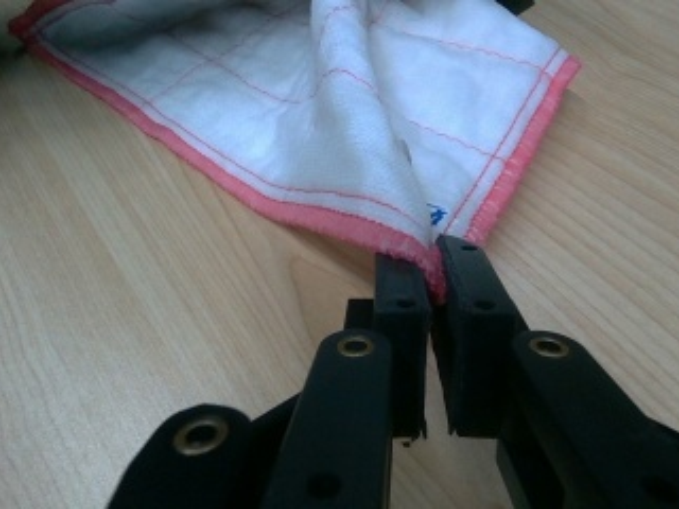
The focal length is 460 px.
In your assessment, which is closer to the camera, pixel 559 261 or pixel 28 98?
pixel 559 261

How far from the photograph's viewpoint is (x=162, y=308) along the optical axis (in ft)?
0.50

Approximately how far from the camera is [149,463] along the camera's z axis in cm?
5.5

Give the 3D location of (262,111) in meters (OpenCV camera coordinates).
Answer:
(-0.032, -0.060, 0.197)

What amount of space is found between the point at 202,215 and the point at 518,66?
0.14 m

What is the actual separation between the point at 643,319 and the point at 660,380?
0.065 feet

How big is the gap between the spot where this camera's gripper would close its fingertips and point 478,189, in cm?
6.4

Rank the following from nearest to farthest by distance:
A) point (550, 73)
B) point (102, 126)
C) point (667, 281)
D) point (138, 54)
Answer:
point (667, 281) < point (550, 73) < point (102, 126) < point (138, 54)

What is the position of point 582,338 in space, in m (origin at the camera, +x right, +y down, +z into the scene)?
(0.074, 0.026, 0.135)

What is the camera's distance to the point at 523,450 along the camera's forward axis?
0.07m

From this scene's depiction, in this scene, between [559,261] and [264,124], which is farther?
[264,124]

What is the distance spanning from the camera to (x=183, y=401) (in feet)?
0.44

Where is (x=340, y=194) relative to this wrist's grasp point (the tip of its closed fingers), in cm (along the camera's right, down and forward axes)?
(-1.8, -2.4, 2.0)

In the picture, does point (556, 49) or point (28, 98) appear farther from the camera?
point (28, 98)

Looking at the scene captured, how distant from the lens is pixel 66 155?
19.3 centimetres

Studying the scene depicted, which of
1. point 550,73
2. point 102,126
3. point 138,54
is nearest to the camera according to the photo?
point 550,73

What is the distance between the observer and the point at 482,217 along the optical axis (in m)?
0.15

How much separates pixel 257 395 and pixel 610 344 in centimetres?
10.6

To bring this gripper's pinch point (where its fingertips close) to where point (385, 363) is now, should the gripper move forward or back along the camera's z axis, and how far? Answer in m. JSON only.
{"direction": "back", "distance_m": 0.044}

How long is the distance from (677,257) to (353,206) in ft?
0.38

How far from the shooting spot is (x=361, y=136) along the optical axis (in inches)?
5.36

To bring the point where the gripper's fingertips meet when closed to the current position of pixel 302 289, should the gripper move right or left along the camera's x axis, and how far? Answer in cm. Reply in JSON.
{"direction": "left", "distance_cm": 3.0}

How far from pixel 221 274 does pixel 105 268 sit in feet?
0.13

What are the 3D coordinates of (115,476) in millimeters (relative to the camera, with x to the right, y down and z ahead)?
(-58, 57, 124)

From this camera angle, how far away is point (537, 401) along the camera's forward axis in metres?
0.06

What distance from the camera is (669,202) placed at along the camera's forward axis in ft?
0.53

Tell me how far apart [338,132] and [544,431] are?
11.2 cm
